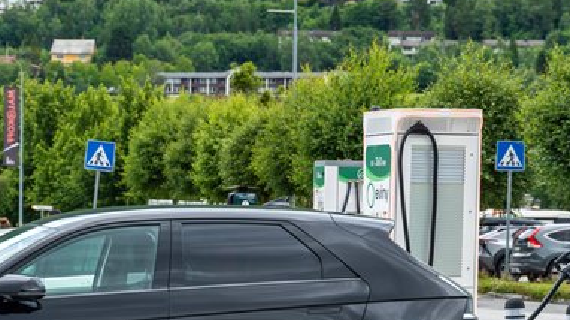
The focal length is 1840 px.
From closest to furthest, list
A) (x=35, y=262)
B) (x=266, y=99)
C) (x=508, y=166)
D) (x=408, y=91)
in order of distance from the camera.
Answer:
(x=35, y=262) → (x=508, y=166) → (x=408, y=91) → (x=266, y=99)

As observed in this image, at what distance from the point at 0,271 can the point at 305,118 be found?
47488mm

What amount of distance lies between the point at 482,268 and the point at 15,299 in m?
40.5

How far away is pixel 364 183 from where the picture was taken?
1864 centimetres

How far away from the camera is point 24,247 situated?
1100 centimetres

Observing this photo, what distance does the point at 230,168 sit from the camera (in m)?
72.5

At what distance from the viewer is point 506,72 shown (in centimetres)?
5831

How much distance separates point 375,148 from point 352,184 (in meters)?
9.11

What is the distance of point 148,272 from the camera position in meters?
11.1

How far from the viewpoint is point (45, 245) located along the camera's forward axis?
10979mm

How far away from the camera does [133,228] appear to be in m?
11.1

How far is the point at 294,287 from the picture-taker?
11356 millimetres

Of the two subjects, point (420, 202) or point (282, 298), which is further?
point (420, 202)

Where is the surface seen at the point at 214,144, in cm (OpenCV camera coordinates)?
(-298, -66, 7755)

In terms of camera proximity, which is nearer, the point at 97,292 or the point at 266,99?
the point at 97,292

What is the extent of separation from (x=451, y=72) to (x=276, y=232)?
46.5m

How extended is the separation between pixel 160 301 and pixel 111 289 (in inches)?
11.9

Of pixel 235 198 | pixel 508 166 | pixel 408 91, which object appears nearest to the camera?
pixel 508 166

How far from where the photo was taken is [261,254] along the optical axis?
37.5ft

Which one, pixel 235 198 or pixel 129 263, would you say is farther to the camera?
pixel 235 198

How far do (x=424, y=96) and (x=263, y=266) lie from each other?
1932 inches

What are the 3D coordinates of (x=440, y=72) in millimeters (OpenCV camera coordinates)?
(5010, -2802, 59248)

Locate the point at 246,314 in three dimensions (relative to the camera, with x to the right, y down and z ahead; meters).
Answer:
(-0.23, 0.94, 11.18)
